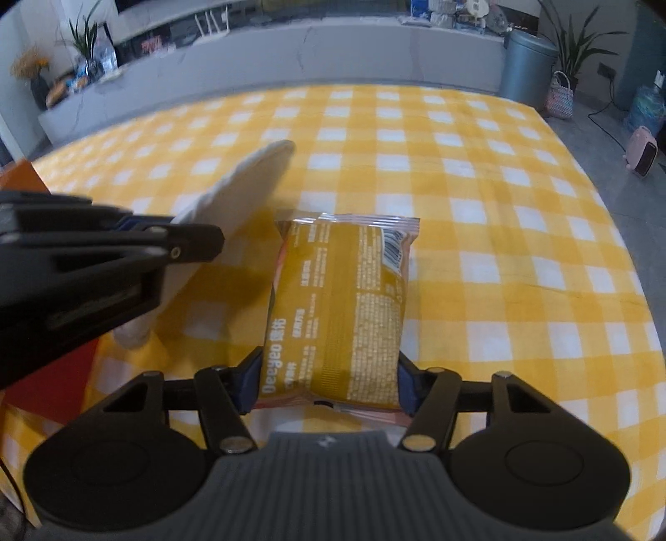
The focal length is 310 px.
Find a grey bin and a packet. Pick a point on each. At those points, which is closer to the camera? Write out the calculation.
Grey bin: at (526, 68), depth ≈ 90.5 cm
Packet: at (339, 307), depth ≈ 12.6 cm
Depths: 12.6 < 90.5
Closer: packet
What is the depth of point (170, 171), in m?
0.295
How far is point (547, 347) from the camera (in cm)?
16.5
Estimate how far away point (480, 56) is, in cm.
106.2
